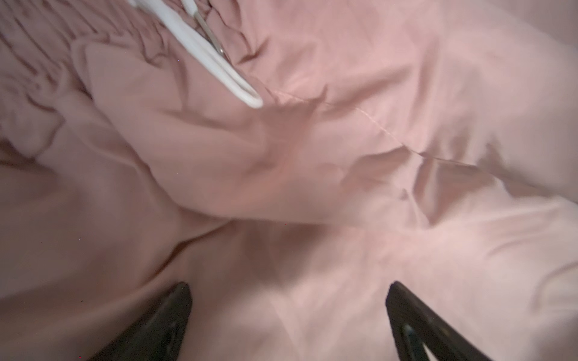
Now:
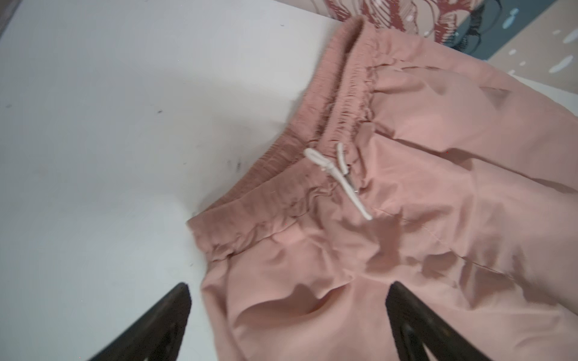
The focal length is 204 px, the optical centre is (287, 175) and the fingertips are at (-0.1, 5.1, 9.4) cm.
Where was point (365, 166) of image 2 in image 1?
[242, 5]
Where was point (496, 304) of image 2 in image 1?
[469, 210]
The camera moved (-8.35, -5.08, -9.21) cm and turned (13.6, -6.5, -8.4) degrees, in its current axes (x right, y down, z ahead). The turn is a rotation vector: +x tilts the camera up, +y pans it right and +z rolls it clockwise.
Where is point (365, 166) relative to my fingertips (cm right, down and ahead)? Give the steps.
Same point in image 1: (242, 5)
Lens distortion: small
Without the rotation = (242, 5) rotated by (-13.6, 6.5, 8.4) degrees = (289, 74)
Shift in y = 74 - 166 = -92 px
Pixels from centre = 74 - 175 = -101 px
Depth = (focal length * move down - pixels from centre * move ahead) / shift = (204 * (-5.08) - (-101) * (-9.21)) / (-92) = (-1036.32 - 930.21) / (-92) = -1966.53 / (-92) = 21.4 cm
Right of the camera = (x - centre x) * depth / focal length = (365 - 287) * 21.4 / 204 = 8.2 cm
Down from the camera = (y - centre y) * depth / focal length = (166 - 175) * 21.4 / 204 = -0.9 cm
Offset = (right, down, depth) - fingertips = (8.2, -0.9, 21.4) - (-0.1, 5.1, 9.4) = (8.3, -6.0, 12.0) cm
Between the fingers? no
